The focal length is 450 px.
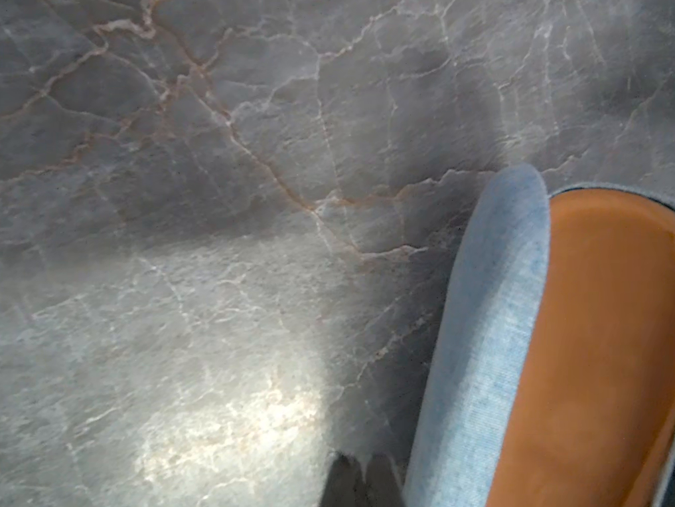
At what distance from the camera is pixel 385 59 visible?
5.24 inches

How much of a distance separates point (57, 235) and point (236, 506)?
3.99 inches

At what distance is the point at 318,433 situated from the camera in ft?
0.52

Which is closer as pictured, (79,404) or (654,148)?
(79,404)

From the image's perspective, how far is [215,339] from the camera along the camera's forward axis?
0.464ft

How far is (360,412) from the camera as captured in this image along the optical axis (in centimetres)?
16.2

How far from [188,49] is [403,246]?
0.09m

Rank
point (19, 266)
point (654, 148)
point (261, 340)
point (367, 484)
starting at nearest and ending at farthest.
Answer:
1. point (367, 484)
2. point (19, 266)
3. point (261, 340)
4. point (654, 148)

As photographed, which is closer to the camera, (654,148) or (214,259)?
(214,259)

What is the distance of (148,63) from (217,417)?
10.2 cm

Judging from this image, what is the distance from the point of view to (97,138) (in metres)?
0.12

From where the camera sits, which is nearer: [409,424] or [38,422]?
[38,422]

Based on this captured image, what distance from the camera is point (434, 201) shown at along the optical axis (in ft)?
0.49

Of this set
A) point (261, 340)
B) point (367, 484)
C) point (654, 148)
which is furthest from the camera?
point (654, 148)

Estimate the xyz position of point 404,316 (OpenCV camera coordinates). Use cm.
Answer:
(2.4, 2.0, 15.7)

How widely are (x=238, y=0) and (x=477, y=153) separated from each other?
87 mm

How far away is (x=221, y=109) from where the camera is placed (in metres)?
0.12

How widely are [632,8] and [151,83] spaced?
161 mm

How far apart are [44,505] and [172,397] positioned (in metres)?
0.05

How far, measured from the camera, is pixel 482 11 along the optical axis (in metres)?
0.14

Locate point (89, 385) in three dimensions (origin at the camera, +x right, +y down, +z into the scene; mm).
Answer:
(-72, 36, 135)

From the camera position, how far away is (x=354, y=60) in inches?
5.14

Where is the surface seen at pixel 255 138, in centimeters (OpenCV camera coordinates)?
(-2.4, -3.2, 12.9)
